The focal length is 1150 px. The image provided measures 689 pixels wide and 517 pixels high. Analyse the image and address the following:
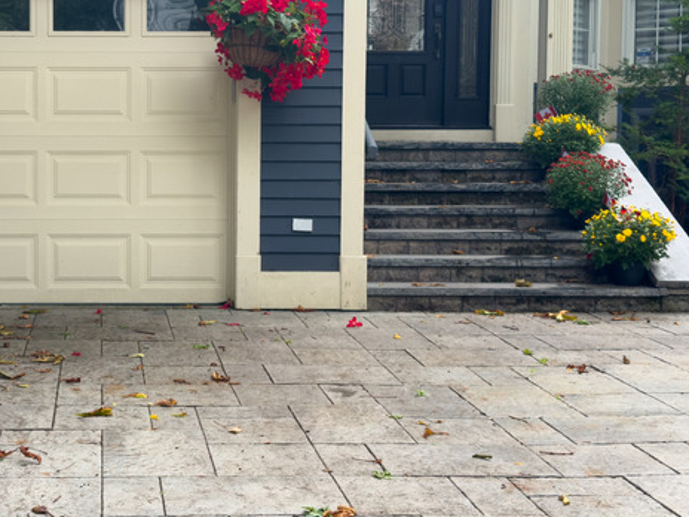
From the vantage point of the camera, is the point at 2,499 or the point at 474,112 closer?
the point at 2,499

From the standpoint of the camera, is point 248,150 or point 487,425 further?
point 248,150

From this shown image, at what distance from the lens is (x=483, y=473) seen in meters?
3.92

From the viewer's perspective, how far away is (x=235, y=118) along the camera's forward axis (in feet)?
25.2

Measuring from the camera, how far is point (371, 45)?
10.4 m

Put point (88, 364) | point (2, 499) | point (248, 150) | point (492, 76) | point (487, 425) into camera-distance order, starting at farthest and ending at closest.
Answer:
point (492, 76) > point (248, 150) > point (88, 364) > point (487, 425) > point (2, 499)

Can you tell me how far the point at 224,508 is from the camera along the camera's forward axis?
3.46 meters

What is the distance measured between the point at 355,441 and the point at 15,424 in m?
1.31

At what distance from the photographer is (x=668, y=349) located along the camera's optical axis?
21.1 feet

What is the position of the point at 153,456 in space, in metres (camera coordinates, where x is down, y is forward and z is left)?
(0.70, 4.01, 0.67)

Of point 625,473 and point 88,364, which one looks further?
point 88,364

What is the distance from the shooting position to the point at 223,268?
308 inches

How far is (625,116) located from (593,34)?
38.3 inches

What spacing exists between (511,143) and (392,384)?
191 inches

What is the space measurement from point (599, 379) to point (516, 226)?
3.18 m

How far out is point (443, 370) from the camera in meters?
5.72

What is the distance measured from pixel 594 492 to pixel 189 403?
184cm

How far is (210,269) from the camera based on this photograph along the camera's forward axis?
7810mm

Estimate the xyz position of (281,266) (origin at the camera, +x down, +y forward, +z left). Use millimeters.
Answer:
(55, 7696, 423)

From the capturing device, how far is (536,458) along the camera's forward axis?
4.13 metres

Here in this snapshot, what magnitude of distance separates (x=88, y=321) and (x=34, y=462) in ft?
10.3

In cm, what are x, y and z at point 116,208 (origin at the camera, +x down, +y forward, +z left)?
(-33, 769, 153)

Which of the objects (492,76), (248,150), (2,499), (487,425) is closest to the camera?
(2,499)
